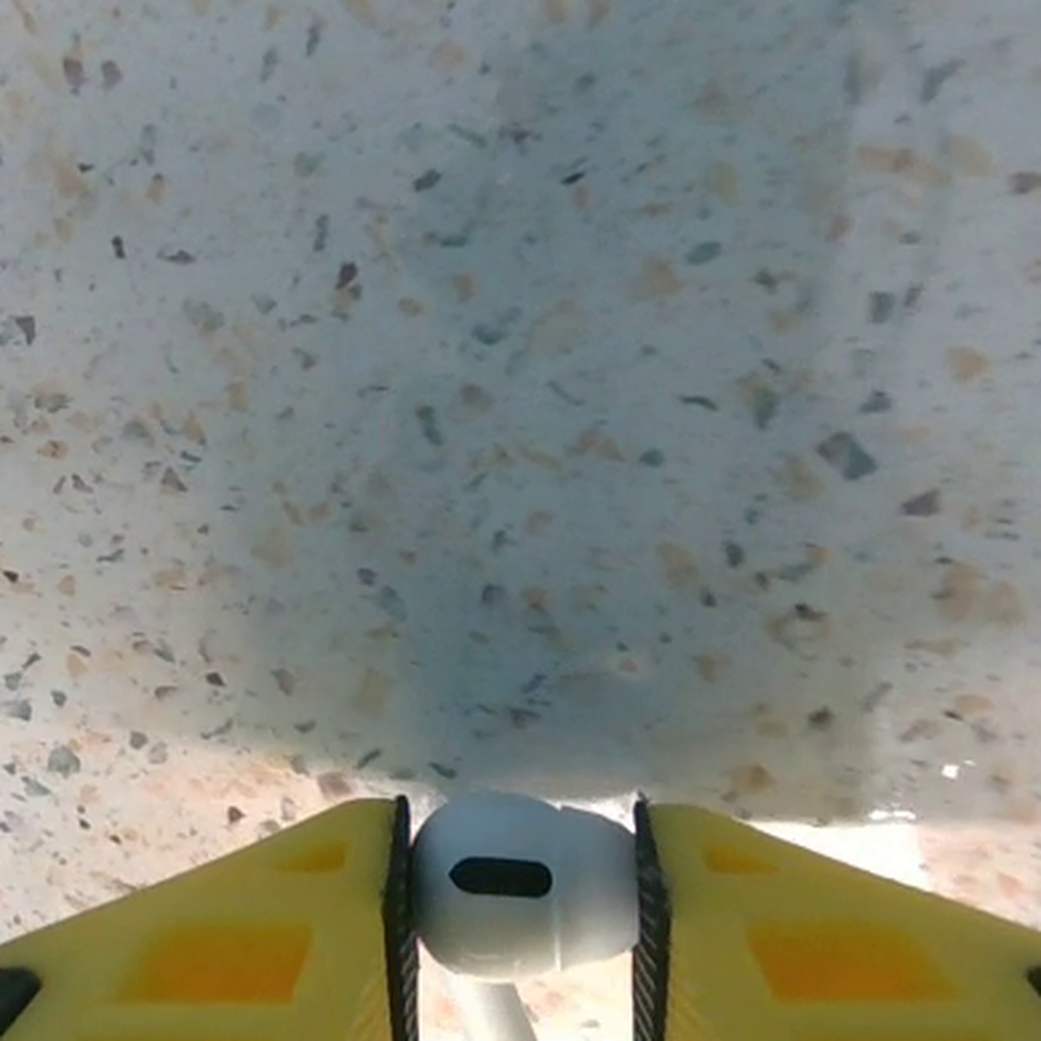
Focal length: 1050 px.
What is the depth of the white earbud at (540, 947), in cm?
8.5
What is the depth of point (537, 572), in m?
0.095
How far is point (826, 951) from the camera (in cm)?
6.9
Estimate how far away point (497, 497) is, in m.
0.093
